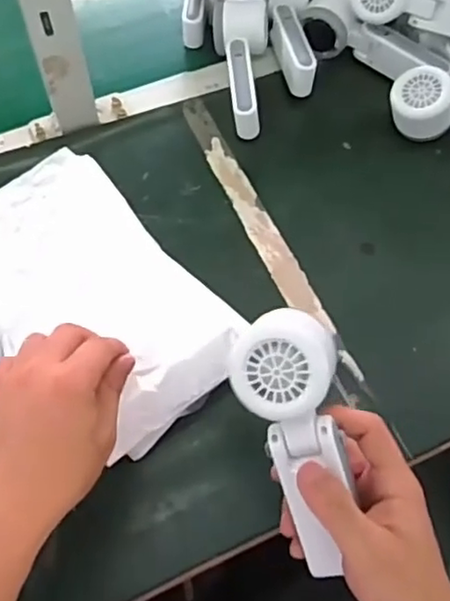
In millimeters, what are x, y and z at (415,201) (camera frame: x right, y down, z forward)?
(183, -100, 599)

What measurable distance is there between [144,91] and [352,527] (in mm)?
477

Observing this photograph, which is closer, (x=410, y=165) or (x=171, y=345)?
(x=171, y=345)

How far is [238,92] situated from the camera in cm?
59.4

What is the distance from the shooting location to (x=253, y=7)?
62.4cm

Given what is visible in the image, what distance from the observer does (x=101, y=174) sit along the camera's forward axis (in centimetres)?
53.5

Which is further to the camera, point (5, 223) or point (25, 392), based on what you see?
point (5, 223)

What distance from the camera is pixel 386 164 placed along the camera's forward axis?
0.618 m

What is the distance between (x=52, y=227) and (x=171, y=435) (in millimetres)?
191

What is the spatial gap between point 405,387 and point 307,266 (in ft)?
0.435

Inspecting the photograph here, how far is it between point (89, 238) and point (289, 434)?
236 mm

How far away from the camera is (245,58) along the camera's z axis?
609 millimetres

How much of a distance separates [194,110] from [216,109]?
2.3 centimetres

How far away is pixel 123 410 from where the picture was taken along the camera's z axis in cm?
46.1

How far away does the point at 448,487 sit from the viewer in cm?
120.3

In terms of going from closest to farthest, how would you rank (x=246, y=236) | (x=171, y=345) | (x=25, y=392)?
(x=25, y=392), (x=171, y=345), (x=246, y=236)

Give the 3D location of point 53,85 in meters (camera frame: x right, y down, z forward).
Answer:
(-0.157, -0.198, 0.544)

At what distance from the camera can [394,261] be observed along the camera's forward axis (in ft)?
1.860

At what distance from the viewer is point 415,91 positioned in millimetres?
582

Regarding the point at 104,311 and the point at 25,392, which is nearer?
the point at 25,392

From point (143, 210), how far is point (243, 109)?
0.138 metres

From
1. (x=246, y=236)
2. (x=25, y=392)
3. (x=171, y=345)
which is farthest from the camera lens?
(x=246, y=236)

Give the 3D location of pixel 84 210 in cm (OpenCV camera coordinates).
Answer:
(-11.9, -7.8, 51.5)
